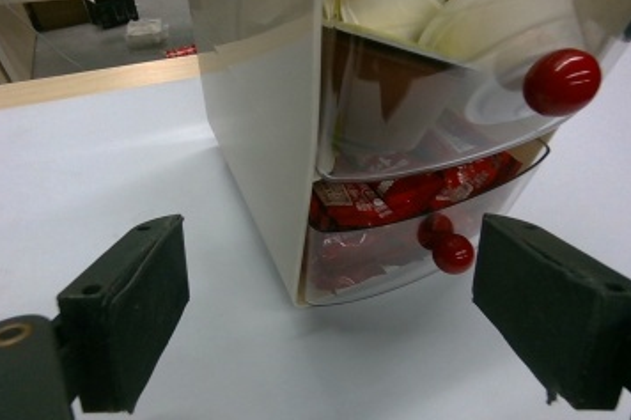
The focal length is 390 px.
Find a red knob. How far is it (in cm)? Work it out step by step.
Location: (562, 77)
Edges: (548, 54), (576, 111)
Span in pixels = sqrt((576 - 548)^2 + (111 - 54)^2) = 64 px
True span ≈ 1.7 cm
Depth = focal length * true span / span in pixels = 390 * 1.7 / 64 = 10.4 cm
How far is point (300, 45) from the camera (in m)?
0.097
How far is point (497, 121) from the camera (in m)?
0.123
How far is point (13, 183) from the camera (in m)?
0.258
